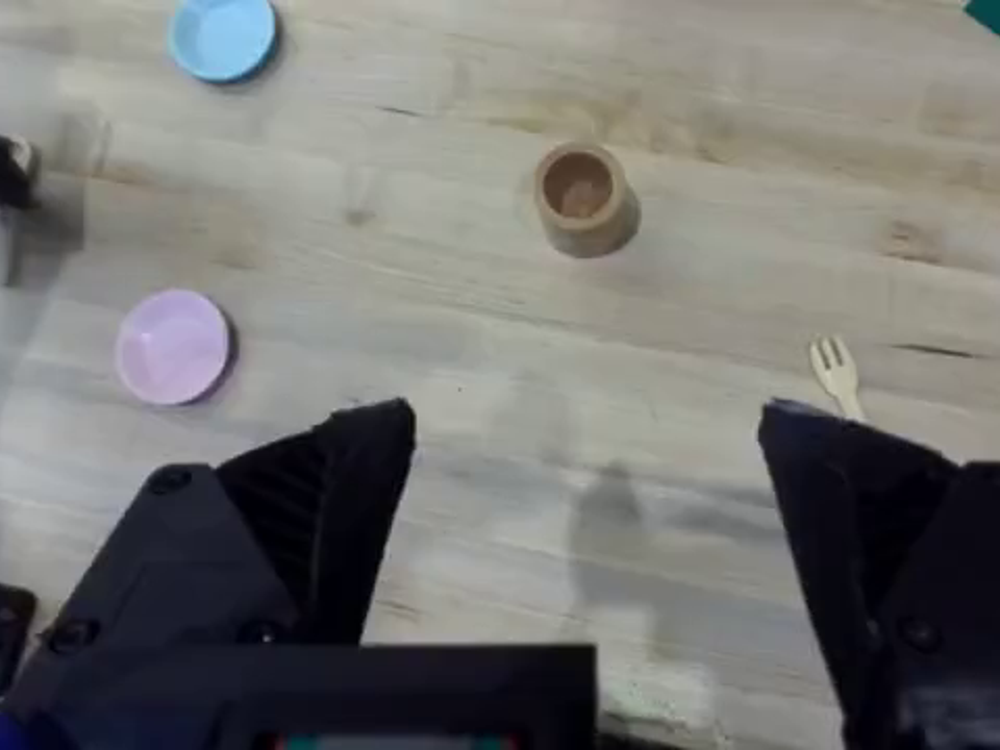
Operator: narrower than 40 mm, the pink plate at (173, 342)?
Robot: No.
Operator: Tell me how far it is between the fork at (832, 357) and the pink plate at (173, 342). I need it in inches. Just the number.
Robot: 17.7
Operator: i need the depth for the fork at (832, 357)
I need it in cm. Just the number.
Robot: 50.3
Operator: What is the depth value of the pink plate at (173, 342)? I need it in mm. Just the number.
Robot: 529
